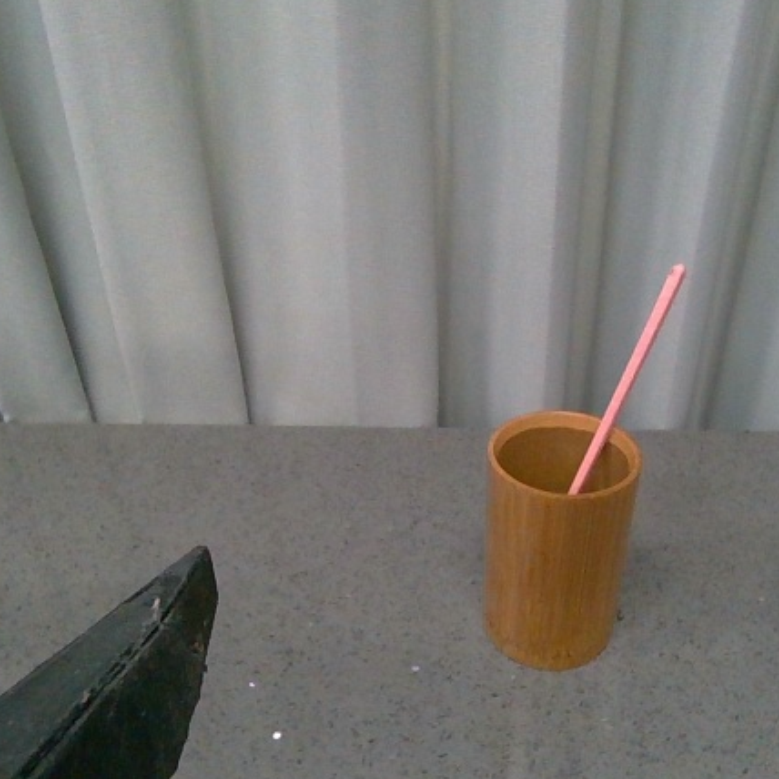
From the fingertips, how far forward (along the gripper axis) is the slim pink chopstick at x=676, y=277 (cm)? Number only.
29.3

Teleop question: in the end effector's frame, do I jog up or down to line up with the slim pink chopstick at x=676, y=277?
down

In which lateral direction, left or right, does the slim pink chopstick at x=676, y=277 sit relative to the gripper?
right

